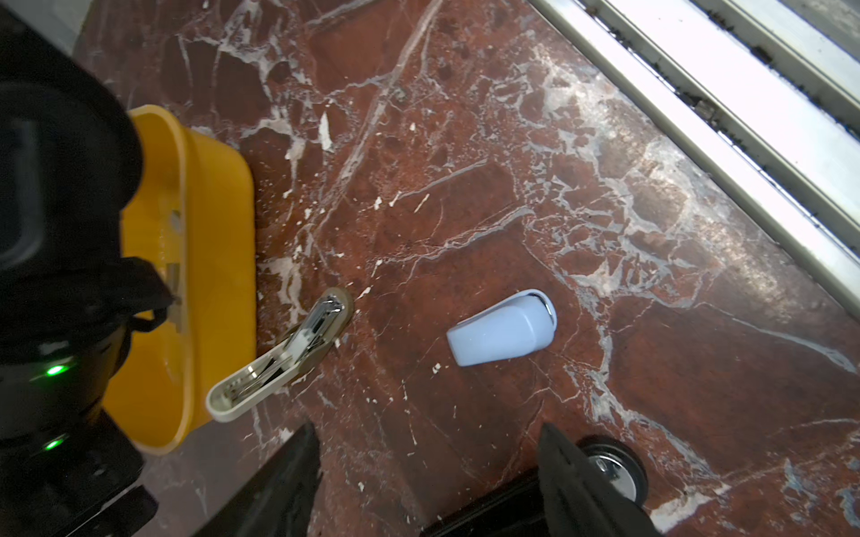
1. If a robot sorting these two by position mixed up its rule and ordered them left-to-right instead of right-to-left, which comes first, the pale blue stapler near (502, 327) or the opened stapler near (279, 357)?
The opened stapler.
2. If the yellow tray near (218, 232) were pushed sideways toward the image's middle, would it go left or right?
Right.
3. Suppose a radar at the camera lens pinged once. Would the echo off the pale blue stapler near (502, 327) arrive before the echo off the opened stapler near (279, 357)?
Yes.
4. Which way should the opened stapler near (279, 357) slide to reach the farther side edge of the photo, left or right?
Right.
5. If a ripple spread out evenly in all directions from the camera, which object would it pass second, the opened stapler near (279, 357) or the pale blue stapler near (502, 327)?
The opened stapler.
